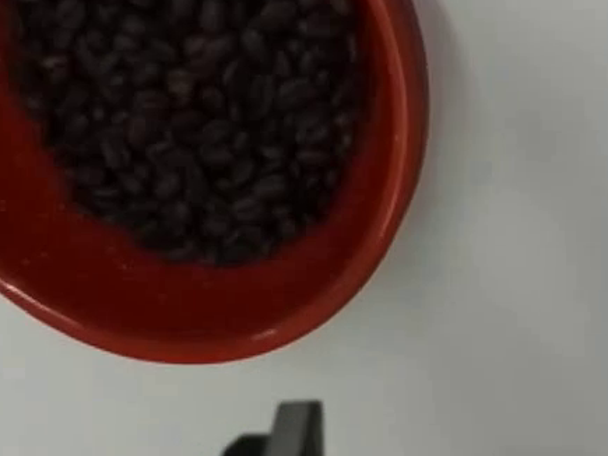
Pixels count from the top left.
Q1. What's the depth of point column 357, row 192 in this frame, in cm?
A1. 31.9

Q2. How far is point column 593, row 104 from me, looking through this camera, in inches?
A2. 12.3

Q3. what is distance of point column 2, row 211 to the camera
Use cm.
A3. 35.0

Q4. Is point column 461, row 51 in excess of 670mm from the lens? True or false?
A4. False.

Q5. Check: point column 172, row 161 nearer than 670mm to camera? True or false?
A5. True.

